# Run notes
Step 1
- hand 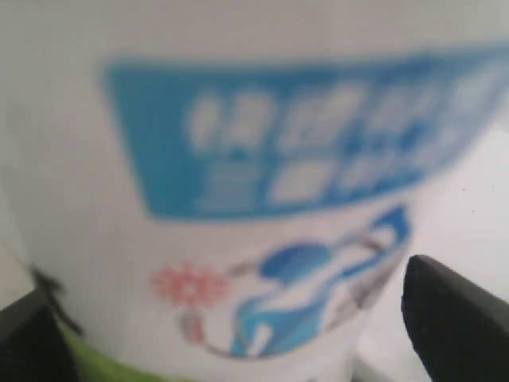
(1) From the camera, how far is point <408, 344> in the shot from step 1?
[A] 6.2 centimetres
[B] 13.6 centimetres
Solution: B
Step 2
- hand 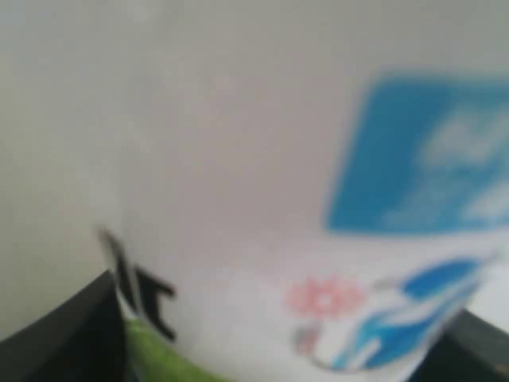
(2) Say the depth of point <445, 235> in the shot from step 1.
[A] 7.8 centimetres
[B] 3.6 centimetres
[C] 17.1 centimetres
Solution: C
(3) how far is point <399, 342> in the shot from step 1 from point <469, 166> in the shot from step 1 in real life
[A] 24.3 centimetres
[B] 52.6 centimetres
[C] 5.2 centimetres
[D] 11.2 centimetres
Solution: D
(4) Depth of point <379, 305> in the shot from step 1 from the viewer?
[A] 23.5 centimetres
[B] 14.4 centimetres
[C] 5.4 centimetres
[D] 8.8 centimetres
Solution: B
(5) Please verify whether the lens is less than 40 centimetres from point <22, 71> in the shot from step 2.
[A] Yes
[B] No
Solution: A
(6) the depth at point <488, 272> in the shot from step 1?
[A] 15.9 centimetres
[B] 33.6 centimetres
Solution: A
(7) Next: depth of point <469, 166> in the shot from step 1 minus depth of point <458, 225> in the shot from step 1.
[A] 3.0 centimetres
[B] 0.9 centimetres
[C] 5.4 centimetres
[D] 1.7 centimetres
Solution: A
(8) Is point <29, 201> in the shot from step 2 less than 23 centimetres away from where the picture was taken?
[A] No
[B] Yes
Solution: B
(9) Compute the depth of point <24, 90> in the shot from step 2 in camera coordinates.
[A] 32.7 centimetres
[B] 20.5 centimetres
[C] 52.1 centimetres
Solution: B
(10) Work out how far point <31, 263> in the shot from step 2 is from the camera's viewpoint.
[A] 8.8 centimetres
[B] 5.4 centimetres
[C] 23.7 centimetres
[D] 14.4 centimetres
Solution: D
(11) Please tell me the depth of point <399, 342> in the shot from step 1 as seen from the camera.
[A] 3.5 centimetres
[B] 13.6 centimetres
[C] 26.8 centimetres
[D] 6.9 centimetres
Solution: B
